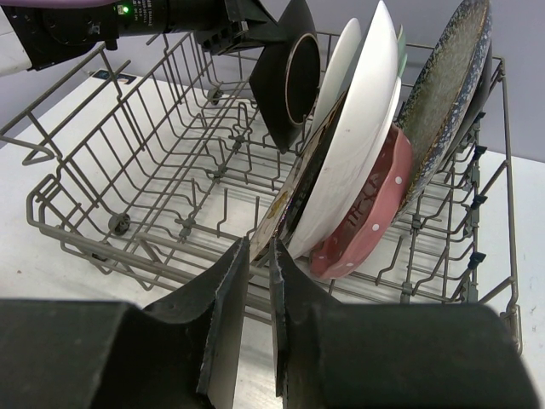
Point (459,181) is how far from the camera? [cm] Round it. Answer in JSON. -> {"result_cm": 52}
Of point (283,141) and point (324,187), which sits deeper in the scene? Answer in JSON. -> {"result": "point (283,141)"}
Let me check the distance from point (324,187) to point (209,132). [cm] Round it. Answer in JSON. -> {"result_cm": 45}
does the camera sit more than 200 cm from point (209,132)
Answer in JSON. -> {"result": false}
How far away does point (501,154) sit from the point where this was shot? [cm] Round it. Answer in JSON. -> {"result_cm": 59}
Point (482,247) or point (481,47): which one is nearer the camera? Answer in JSON. -> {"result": "point (481,47)"}
Kindly provide the distance between point (482,247) and point (459,181). [cm] Round it. Answer in JSON. -> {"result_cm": 11}
